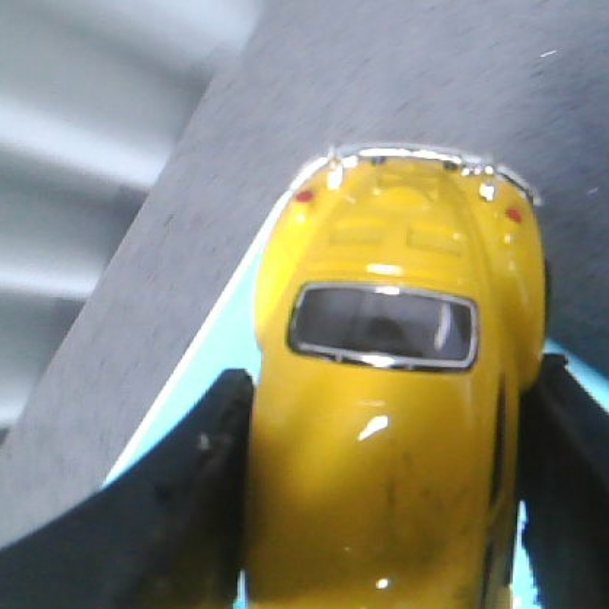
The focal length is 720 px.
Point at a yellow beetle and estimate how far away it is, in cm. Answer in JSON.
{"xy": [388, 413], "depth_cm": 9.1}
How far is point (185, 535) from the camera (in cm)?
7.2
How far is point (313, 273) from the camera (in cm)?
10.0
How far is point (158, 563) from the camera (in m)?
0.062
